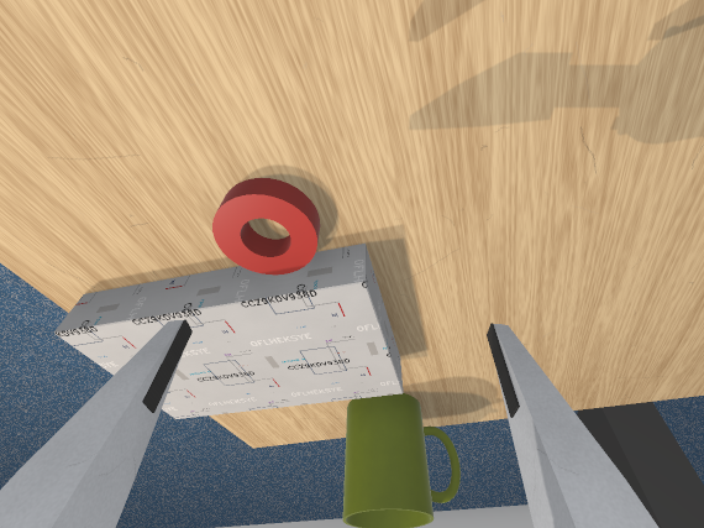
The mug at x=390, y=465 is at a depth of 346 millimeters.
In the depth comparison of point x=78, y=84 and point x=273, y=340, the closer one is point x=78, y=84.
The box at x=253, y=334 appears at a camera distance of 265 millimeters.
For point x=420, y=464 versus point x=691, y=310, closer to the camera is point x=691, y=310.
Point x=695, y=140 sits 193 millimeters from the camera.
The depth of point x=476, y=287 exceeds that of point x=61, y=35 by 110 millimeters.
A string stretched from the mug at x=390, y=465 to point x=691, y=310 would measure 308 millimeters.
